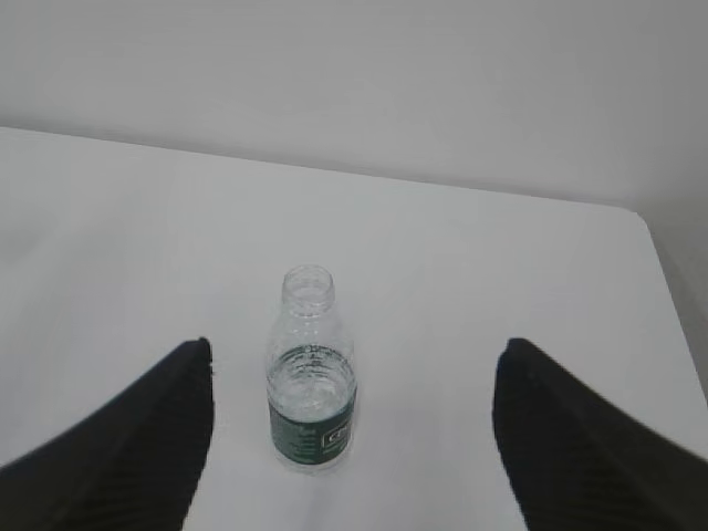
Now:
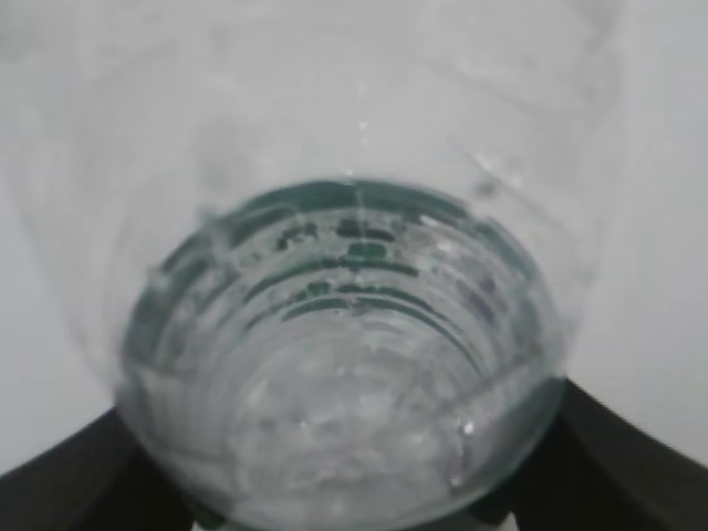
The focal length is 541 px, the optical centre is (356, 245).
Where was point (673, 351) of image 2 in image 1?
[423, 385]
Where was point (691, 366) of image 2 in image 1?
[427, 391]
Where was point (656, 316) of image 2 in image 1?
[421, 372]
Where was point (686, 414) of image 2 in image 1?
[421, 407]
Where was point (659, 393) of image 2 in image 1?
[414, 400]
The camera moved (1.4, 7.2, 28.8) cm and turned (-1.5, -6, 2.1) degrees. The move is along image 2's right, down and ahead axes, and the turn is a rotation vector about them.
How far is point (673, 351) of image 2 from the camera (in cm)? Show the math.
In image 1: (423, 385)
Lens distortion: small
Without the rotation = (423, 385) rotated by (1.5, 6, -2.1) degrees = (486, 369)
Shift in x = 486 - 673 = -187 px
Pixels from centre = 486 - 356 = 130 px
Depth = (focal length · move right - pixels from centre · move ahead) / shift = (541 · 1.4 - 130 · 28.8) / (-187) = (757.4 - 3744) / (-187) = -2986.6 / (-187) = 16.0 cm
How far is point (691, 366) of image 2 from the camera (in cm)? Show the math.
In image 1: (427, 391)
Lens distortion: small
Without the rotation = (427, 391) rotated by (1.5, 6, -2.1) degrees = (490, 375)
Shift in x = 490 - 691 = -201 px
Pixels from centre = 490 - 356 = 134 px
Depth = (focal length · move right - pixels from centre · move ahead) / shift = (541 · 1.4 - 134 · 28.8) / (-201) = (757.4 - 3859.2) / (-201) = -3101.8 / (-201) = 15.4 cm
